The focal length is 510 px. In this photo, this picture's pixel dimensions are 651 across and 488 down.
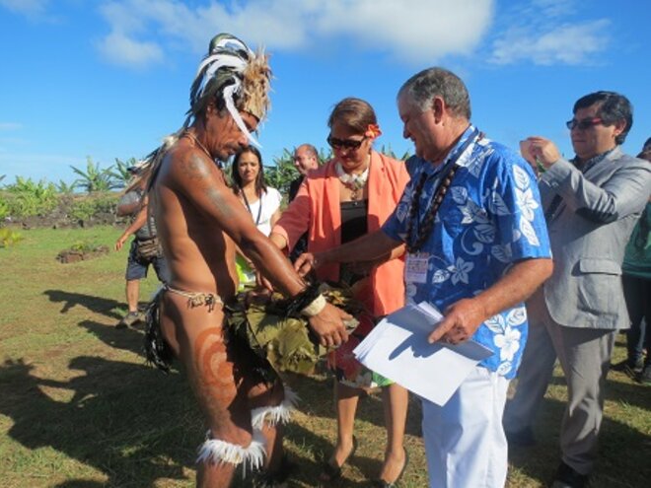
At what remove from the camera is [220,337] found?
2.48 meters

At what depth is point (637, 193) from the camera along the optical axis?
2.84 m

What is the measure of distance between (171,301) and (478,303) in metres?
1.48

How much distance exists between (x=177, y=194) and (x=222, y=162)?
35cm

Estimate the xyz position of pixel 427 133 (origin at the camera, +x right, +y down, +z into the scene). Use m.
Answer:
(0.41, -0.44, 2.04)

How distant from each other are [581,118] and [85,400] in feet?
15.1

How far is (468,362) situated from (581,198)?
1406mm

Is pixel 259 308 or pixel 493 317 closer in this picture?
pixel 493 317

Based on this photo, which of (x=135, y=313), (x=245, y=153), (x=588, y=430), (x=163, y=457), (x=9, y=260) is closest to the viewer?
(x=588, y=430)

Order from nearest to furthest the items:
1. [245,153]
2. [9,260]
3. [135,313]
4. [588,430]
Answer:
[588,430]
[245,153]
[135,313]
[9,260]

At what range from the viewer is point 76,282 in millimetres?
10198

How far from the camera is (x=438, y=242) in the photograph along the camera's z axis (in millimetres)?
2032

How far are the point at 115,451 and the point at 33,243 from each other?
44.1 feet

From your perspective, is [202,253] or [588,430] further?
[588,430]

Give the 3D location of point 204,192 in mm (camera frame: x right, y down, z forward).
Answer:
(-529, -224, 2218)

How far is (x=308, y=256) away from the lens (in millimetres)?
2945

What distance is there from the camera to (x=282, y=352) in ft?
7.69

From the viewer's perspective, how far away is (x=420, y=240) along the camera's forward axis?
2.12 metres

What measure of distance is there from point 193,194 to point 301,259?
867mm

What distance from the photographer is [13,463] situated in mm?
3568

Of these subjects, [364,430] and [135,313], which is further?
[135,313]

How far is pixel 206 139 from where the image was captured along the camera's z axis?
2462 mm

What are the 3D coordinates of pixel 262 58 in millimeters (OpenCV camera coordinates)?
(-321, -949, 2595)
